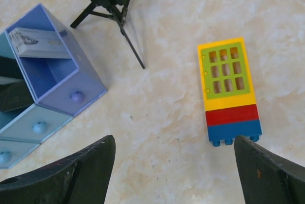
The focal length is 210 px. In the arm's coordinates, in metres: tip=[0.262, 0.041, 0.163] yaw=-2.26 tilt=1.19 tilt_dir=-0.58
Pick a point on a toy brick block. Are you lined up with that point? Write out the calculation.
Toy brick block: at (229, 90)
Spot straight below the gripper: (205, 158)
Error right in the image ≈ 0.039 m
Error up in the image ≈ 0.081 m
Image right, in the arm's axes = (cos(yaw), sin(yaw)) = (cos(-2.26), sin(-2.26)) = (-0.636, -0.772)
Image up, in the arm's axes = (-sin(yaw), cos(yaw)) = (0.772, -0.636)
Move = error right · image right + error up · image up = 0.039 · (-0.636, -0.772) + 0.081 · (0.772, -0.636) = (0.038, -0.082) m
New position = tip + move = (0.262, 0.041) + (0.038, -0.082) = (0.300, -0.041) m
Length of the move = √(0.038² + (-0.082)²) = 0.090 m
Lined up (within 0.02 m)? 0.090 ≥ 0.02, so no
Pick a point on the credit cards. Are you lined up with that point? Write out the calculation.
Credit cards: at (38, 42)
Spot straight below the gripper: (205, 158)
Error right in the image ≈ -0.256 m
Error up in the image ≈ 0.185 m
Image right, in the arm's axes = (cos(yaw), sin(yaw)) = (cos(-2.26), sin(-2.26)) = (-0.636, -0.772)
Image up, in the arm's axes = (-sin(yaw), cos(yaw)) = (0.772, -0.636)
Move = error right · image right + error up · image up = -0.256 · (-0.636, -0.772) + 0.185 · (0.772, -0.636) = (0.306, 0.080) m
New position = tip + move = (0.262, 0.041) + (0.306, 0.080) = (0.568, 0.121) m
Length of the move = √(0.306² + 0.080²) = 0.316 m
Lined up (within 0.02 m)? 0.316 ≥ 0.02, so no
